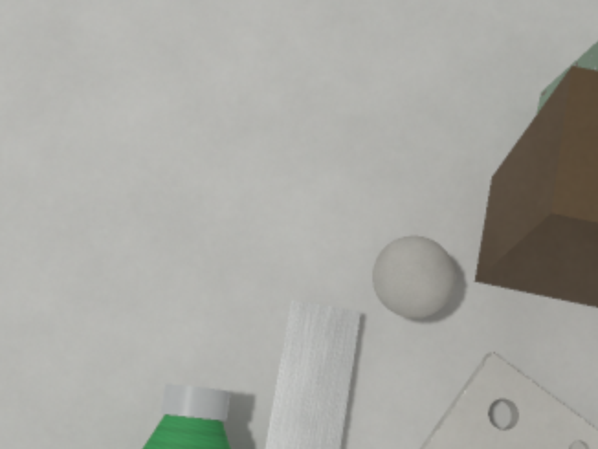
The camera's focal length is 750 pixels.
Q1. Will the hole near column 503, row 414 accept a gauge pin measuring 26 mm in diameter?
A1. nope

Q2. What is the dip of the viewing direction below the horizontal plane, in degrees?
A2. 75°

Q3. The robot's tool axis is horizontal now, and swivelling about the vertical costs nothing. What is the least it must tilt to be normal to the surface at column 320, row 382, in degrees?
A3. 90°

